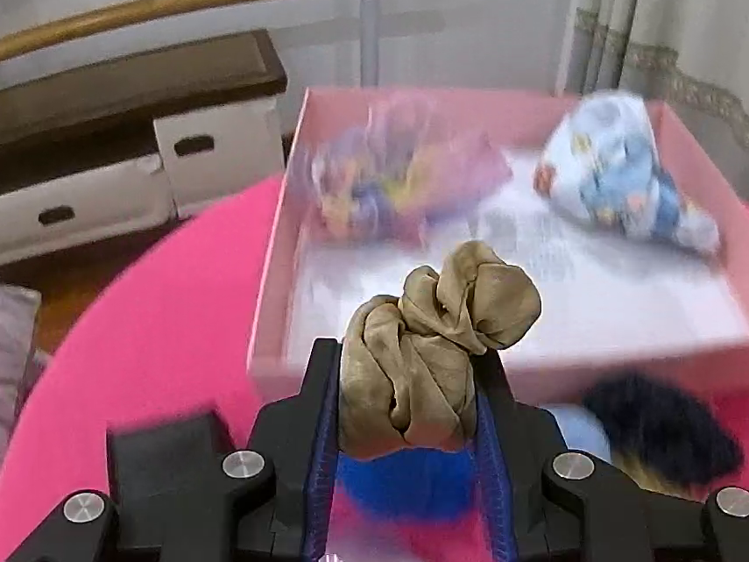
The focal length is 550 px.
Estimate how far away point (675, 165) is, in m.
0.41
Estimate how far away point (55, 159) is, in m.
1.23
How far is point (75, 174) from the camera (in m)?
1.23
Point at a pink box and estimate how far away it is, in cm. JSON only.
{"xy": [698, 371], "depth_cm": 23.1}
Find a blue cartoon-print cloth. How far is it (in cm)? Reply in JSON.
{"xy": [601, 174], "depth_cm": 35.4}
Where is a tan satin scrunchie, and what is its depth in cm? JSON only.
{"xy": [406, 371], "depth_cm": 10.5}
